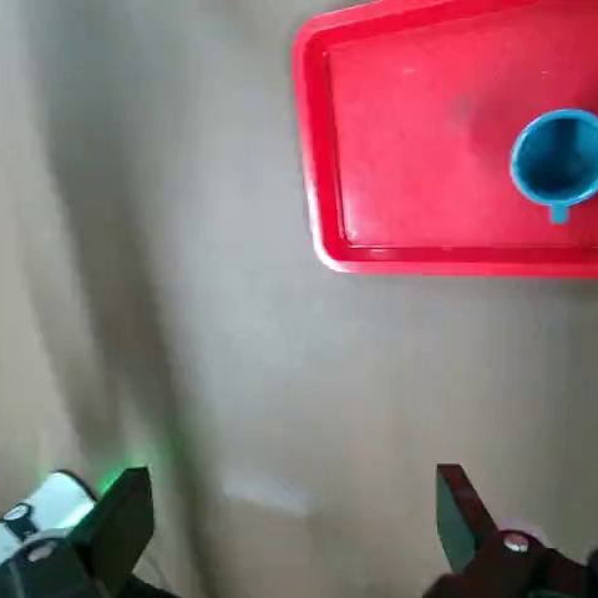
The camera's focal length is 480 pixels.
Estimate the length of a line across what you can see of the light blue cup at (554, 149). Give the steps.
Physical span ≈ 7.7 cm
Edges: (529, 124), (597, 192)
Apparent span = √((597 − 529)² + (192 − 124)²) = 96 px
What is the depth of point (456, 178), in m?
0.490
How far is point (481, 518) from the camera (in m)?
0.107
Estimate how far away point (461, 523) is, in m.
0.109
